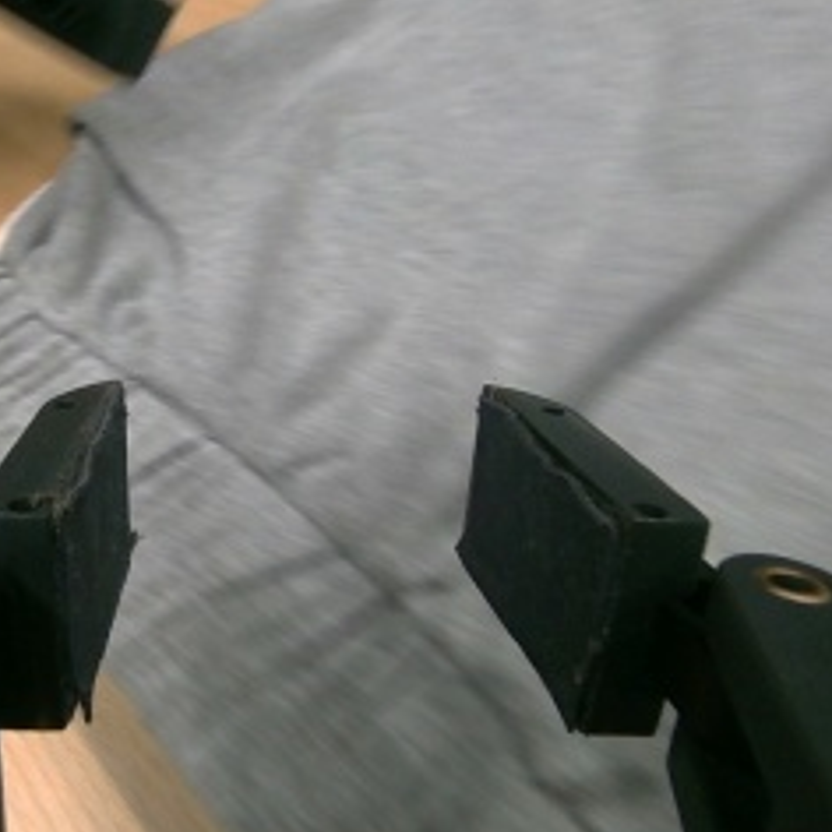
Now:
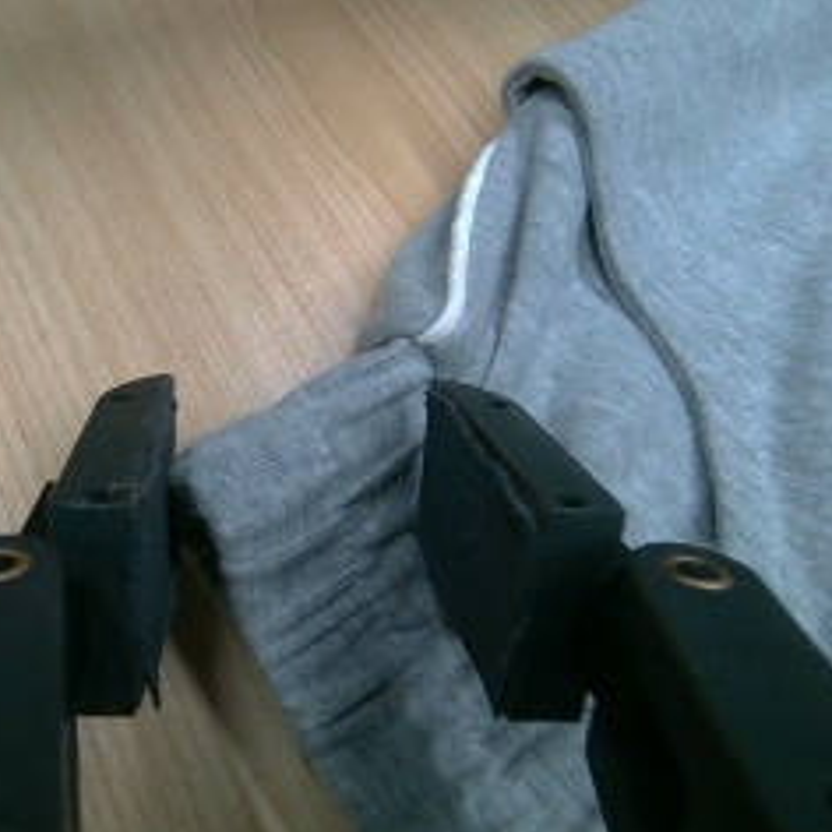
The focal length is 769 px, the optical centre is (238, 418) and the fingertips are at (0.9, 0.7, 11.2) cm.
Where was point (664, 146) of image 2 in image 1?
[177, 130]
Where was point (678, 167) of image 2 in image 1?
[197, 136]
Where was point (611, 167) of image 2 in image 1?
[128, 153]
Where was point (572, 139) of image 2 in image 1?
[92, 148]
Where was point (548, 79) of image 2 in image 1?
[78, 123]
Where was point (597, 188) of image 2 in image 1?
[121, 166]
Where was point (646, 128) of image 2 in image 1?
[155, 126]
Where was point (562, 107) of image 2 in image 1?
[87, 135]
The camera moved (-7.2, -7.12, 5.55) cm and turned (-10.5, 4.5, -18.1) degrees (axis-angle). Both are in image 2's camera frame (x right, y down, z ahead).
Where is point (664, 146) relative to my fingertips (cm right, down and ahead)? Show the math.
In image 1: (177, 130)
Lens distortion: small
With the camera's turn undone = (177, 130) rotated by (10.5, -4.5, 18.1) degrees = (234, -60)
Disparity in x = 234 - 664 = -430 px
Pixels from centre = 234 - 238 = -4 px
Depth = (focal length * move right - pixels from centre * move ahead) / disparity = (769 * (-7.2) - (-4) * 5.55) / (-430) = (-5536.8 - (-22.2)) / (-430) = -5514.6 / (-430) = 12.8 cm
Right of the camera = (x - centre x) * depth / focal length = (664 - 238) * 12.8 / 769 = 7.1 cm
Down from the camera = (y - centre y) * depth / focal length = (146 - 418) * 12.8 / 769 = -4.5 cm
Offset = (right, down, depth) - fingertips = (7.1, -4.5, 12.8) - (0.9, 0.7, 11.2) = (6.2, -5.2, 1.6) cm
Between the fingers? no
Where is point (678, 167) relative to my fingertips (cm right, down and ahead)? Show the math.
In image 1: (197, 136)
Lens distortion: small
With the camera's turn undone = (197, 136) rotated by (10.5, -4.5, 18.1) degrees = (252, -45)
Disparity in x = 252 - 678 = -426 px
Pixels from centre = 252 - 238 = 14 px
Depth = (focal length * move right - pixels from centre * move ahead) / disparity = (769 * (-7.2) - 14 * 5.55) / (-426) = (-5536.8 - 77.7) / (-426) = -5614.5 / (-426) = 13.2 cm
Right of the camera = (x - centre x) * depth / focal length = (678 - 238) * 13.2 / 769 = 7.6 cm
Down from the camera = (y - centre y) * depth / focal length = (167 - 418) * 13.2 / 769 = -4.3 cm
Offset = (right, down, depth) - fingertips = (7.6, -4.3, 13.2) - (0.9, 0.7, 11.2) = (6.7, -5.0, 2.0) cm
Between the fingers? no
